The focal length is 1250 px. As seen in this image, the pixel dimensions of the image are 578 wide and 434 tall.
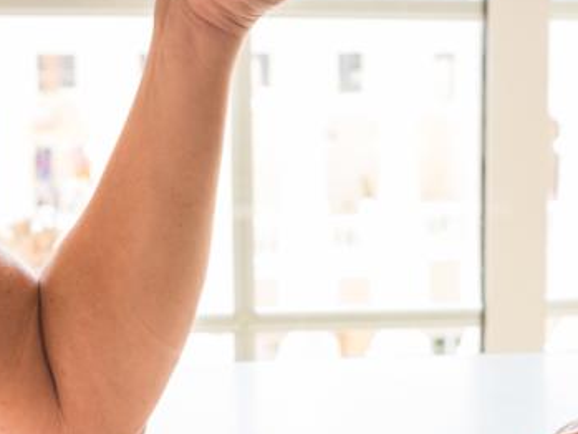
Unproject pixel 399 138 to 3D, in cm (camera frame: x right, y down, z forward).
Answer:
(18, -13, 206)

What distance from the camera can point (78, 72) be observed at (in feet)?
6.48

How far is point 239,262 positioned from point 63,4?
47cm

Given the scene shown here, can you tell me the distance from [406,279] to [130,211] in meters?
1.07

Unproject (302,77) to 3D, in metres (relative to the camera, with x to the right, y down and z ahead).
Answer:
(0.02, -0.22, 2.00)

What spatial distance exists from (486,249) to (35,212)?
708 millimetres

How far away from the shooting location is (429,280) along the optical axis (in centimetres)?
204

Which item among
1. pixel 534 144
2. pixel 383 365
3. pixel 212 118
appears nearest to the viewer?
pixel 212 118

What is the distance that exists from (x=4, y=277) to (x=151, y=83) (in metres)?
0.21

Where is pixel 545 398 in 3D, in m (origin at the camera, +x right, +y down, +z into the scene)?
(0.22, 0.16, 1.07)

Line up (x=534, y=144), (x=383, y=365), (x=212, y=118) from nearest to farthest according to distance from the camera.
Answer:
(x=212, y=118)
(x=383, y=365)
(x=534, y=144)

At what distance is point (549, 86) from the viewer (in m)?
1.98

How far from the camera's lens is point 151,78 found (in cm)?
102

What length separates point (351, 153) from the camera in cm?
207

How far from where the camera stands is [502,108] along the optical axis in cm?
195

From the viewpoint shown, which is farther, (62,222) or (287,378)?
(62,222)

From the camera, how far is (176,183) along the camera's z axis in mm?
1013

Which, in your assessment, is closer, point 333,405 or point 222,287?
point 333,405

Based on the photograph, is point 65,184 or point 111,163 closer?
point 111,163

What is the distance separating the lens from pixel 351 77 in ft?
6.61

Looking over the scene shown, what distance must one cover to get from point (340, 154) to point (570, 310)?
18.1 inches

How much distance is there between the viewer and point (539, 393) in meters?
1.09

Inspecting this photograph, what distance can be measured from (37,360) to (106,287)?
88 millimetres
